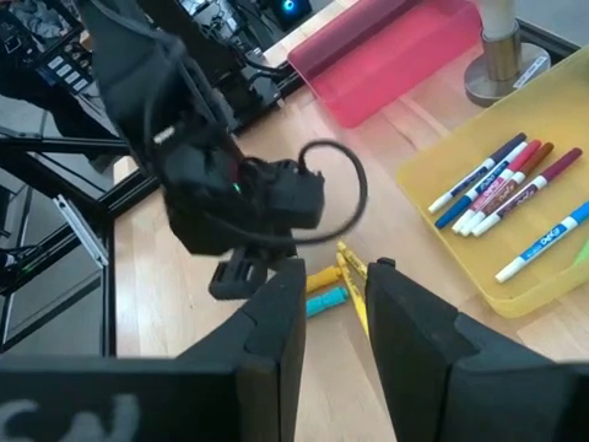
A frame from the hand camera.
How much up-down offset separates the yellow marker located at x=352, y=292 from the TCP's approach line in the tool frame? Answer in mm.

down: 172

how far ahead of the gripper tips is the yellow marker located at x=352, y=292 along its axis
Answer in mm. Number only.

286

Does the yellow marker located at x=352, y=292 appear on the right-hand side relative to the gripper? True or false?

True.

